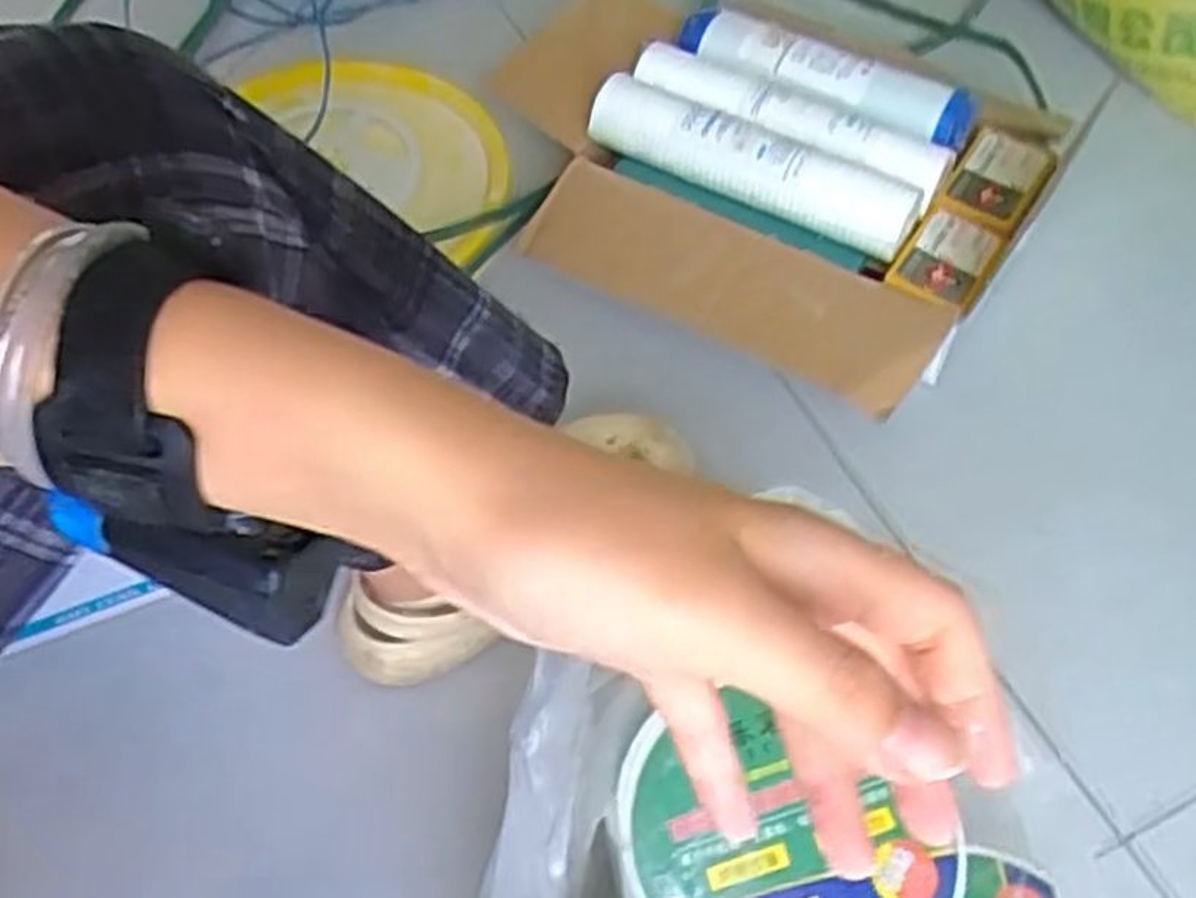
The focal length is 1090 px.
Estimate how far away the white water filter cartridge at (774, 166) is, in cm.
84.7
